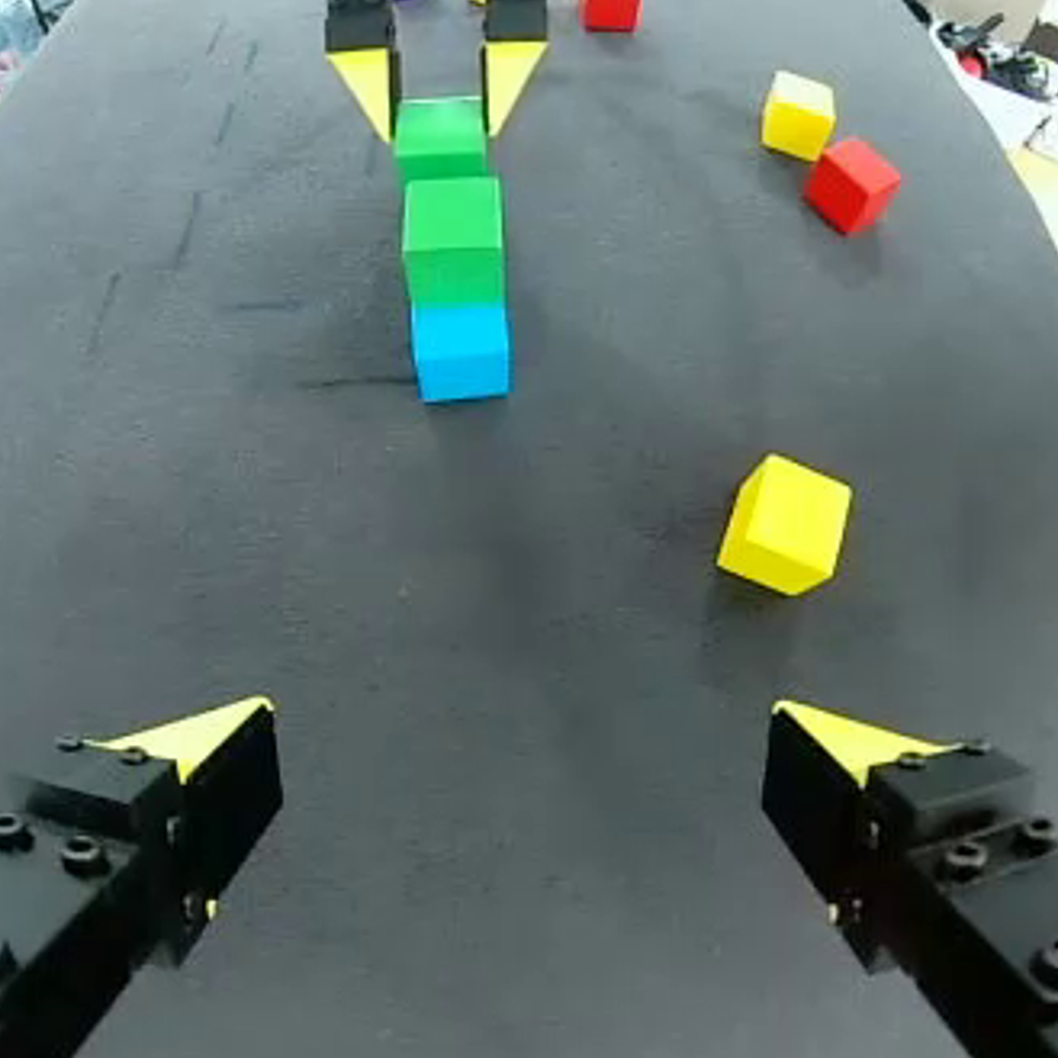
Input: To centre the red cube at x=857, y=184 in the photo, should the camera be panned right or left?
A. right
B. left
Output: A.
Input: In a photo editor, should I drag the red cube at x=857, y=184 right or left to bring it horizontally closer to the blue cube at x=458, y=339?
A. left
B. right
Output: A.
Input: Approaching the yellow cube at x=799, y=114 to sweep it apart from the green cube at x=458, y=210: come at it from the right or left, in camera terms?
A. right
B. left
Output: B.
